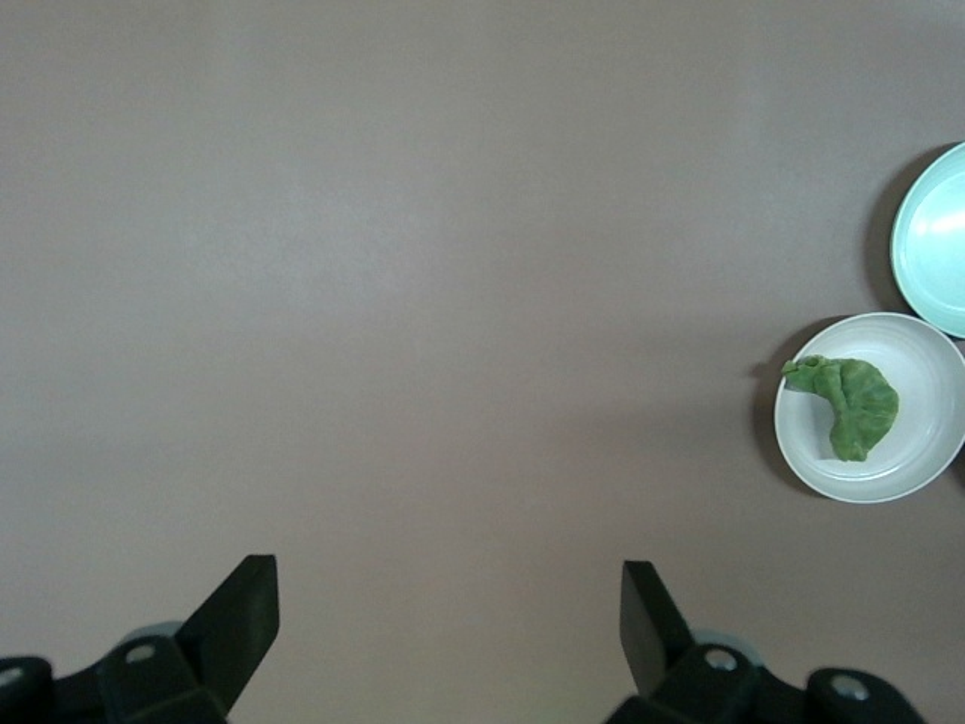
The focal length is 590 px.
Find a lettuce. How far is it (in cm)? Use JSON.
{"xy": [848, 400], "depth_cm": 58.8}
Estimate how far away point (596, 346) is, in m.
0.61
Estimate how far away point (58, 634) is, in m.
0.68
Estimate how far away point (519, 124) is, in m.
0.58
